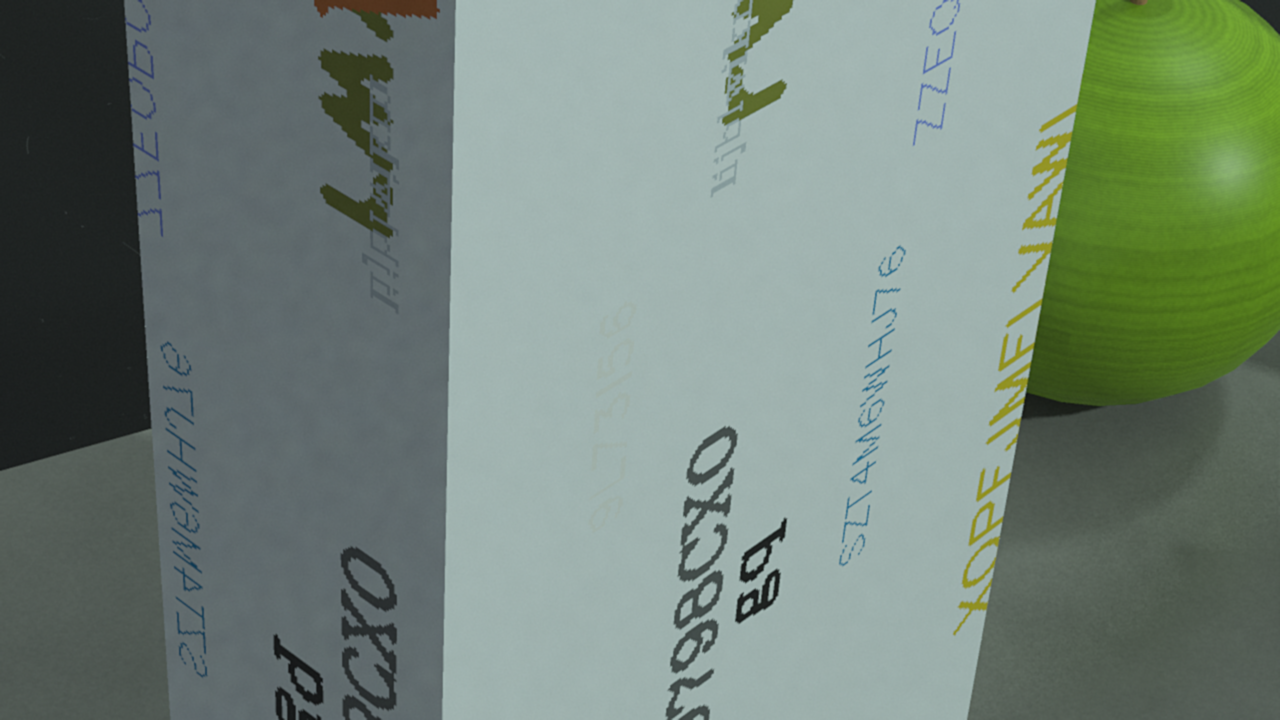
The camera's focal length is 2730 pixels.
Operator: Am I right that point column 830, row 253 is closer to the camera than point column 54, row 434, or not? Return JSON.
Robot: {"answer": true}
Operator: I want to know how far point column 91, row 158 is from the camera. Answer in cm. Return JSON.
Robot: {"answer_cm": 161.1}
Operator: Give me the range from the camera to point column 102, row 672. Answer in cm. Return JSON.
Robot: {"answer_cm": 35.3}
